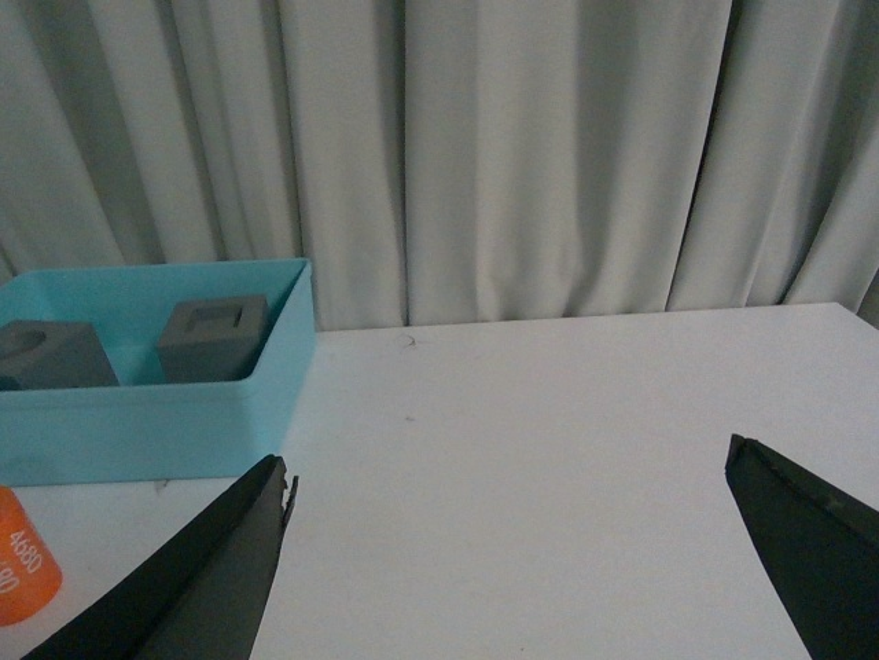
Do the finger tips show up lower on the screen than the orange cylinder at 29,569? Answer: no
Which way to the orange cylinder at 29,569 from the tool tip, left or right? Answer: left
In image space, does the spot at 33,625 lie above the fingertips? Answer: no
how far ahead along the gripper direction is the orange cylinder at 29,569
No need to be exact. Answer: around 6 in
